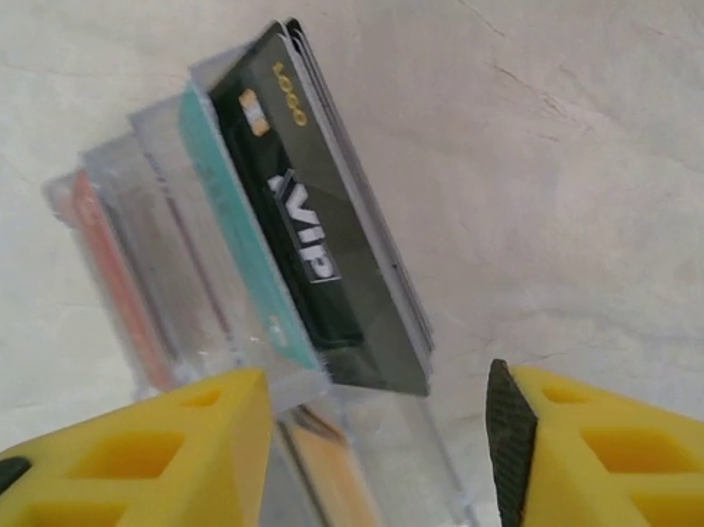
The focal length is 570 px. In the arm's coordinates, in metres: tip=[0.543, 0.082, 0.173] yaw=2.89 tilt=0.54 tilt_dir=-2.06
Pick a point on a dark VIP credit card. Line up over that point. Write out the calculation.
Dark VIP credit card: at (374, 346)
Going straight down, the gripper lands at: (355, 341)
Error right in the picture ≈ 0.005 m
Error up in the picture ≈ -0.002 m
Picture right, in the arm's axes = (cos(yaw), sin(yaw)) = (cos(2.89), sin(2.89)) = (-0.969, 0.249)
Picture up, in the arm's axes = (-sin(yaw), cos(yaw)) = (-0.249, -0.969)
Move = error right · picture right + error up · picture up = 0.005 · (-0.969, 0.249) + (-0.002) · (-0.249, -0.969) = (-0.004, 0.003) m
Target = tip + move = (0.543, 0.082) + (-0.004, 0.003) = (0.539, 0.085) m
Length of the move = √((-0.004)² + 0.003²) = 0.005 m
Lined up before moving (within 0.02 m)? 0.005 < 0.02, so yes
